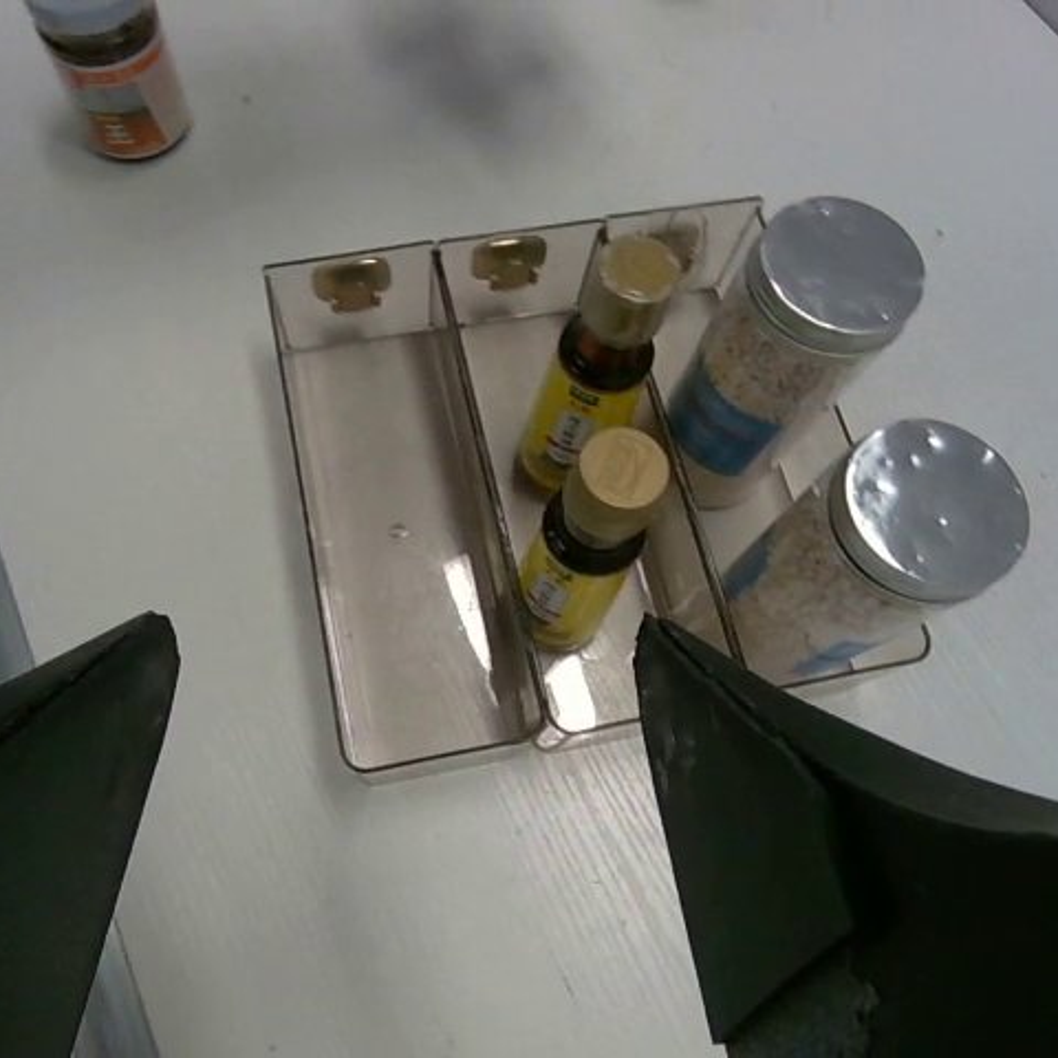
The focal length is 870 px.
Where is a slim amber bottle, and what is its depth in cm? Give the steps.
Pixel: (596, 380)
Edges: (558, 347), (644, 380)
Size in pixels = √((644 − 558)² + (380 − 347)²) = 92 px
Real size ≈ 3.5 cm
Distance from the camera = focal length × real size / size in pixels = 870 × 3.5 / 92 = 33.1 cm
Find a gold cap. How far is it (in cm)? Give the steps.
Pixel: (613, 486)
Edges: (590, 538), (642, 433)
Size in pixels = √((642 − 590)² + (538 − 433)²) = 117 px
Real size ≈ 3.6 cm
Distance from the camera = focal length × real size / size in pixels = 870 × 3.6 / 117 = 26.8 cm
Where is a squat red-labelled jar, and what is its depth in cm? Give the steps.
Pixel: (104, 45)
Edges: (67, 86), (168, 54)
Size in pixels = √((168 − 67)² + (86 − 54)²) = 106 px
Real size ≈ 5.5 cm
Distance from the camera = focal length × real size / size in pixels = 870 × 5.5 / 106 = 45.1 cm
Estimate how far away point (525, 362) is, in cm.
44.9
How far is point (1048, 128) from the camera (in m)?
0.516
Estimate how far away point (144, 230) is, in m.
0.475
